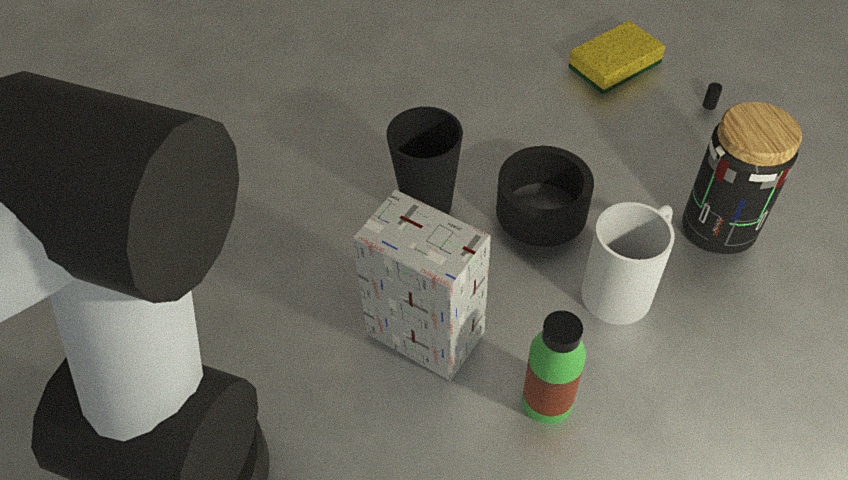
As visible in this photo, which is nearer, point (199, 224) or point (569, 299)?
point (199, 224)

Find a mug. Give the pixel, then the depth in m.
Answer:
(620,277), 0.679 m

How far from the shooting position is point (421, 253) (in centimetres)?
60.8

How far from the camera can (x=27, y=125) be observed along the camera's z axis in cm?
41.1

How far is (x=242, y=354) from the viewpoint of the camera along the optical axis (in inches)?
28.61

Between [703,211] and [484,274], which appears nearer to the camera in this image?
[484,274]

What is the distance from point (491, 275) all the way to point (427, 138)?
0.15 metres

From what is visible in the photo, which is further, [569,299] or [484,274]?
[569,299]

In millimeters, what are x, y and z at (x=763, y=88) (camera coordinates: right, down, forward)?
(398, -178, 927)

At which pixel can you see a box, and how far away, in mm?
(423,282), 604 mm

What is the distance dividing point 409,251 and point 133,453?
0.24 m

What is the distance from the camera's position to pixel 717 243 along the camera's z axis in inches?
30.13

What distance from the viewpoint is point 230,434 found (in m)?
0.58

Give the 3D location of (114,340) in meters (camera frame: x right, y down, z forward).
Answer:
(-0.186, 0.060, 0.474)

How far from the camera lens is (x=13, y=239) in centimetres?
41.3

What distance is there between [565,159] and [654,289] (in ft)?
0.56

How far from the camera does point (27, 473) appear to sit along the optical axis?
26.07 inches

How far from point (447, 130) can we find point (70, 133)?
16.68 inches

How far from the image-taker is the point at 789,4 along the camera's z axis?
1.02m
